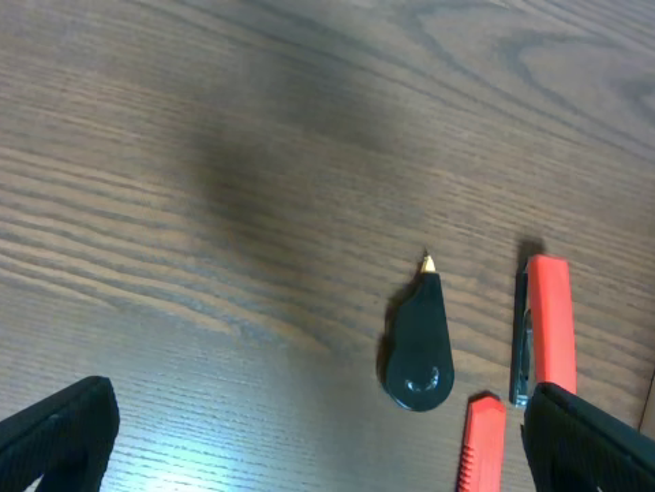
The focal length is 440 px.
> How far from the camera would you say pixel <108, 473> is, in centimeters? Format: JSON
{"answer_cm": 25.3}
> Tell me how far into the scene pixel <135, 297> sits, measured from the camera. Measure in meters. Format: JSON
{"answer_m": 0.272}
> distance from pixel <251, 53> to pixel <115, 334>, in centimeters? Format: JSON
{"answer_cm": 20.9}
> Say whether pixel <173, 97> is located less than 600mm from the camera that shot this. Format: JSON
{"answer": true}
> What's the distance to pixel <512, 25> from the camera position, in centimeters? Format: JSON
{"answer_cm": 35.5}
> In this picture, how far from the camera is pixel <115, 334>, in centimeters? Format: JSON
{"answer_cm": 26.6}
